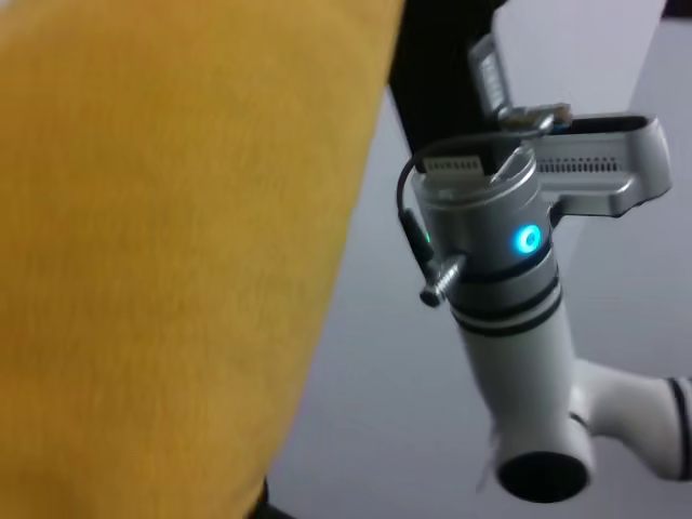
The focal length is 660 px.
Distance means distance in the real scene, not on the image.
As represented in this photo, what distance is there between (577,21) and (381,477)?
1.915 feet

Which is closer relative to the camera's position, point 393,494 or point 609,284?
point 393,494

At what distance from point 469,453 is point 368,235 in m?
0.279

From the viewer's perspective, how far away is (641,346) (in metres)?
1.238

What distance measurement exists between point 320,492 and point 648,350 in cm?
76.0

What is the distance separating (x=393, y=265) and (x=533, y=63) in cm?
29.4

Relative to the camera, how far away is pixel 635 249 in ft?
4.198

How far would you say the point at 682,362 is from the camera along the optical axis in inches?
47.70

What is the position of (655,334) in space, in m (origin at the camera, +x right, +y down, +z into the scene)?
(0.588, 0.132, 1.235)

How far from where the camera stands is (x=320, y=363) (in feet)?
2.606

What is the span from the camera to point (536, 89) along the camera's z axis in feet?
2.582

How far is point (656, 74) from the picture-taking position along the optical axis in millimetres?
1361

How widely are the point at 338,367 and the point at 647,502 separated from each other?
737 millimetres

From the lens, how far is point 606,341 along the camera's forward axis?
4.128ft

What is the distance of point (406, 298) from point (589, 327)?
0.637m

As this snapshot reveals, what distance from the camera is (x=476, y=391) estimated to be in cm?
75.4

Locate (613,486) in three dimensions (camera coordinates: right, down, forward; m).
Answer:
(0.496, 0.403, 1.201)

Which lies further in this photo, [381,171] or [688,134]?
[688,134]

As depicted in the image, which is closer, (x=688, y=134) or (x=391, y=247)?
(x=391, y=247)

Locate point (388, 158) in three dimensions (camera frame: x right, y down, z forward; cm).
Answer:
(6.1, -13.0, 81.4)

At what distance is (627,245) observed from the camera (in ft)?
4.218
